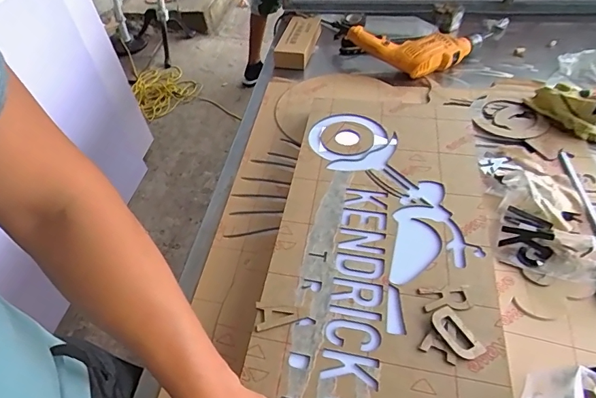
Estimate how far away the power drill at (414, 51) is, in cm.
100.6
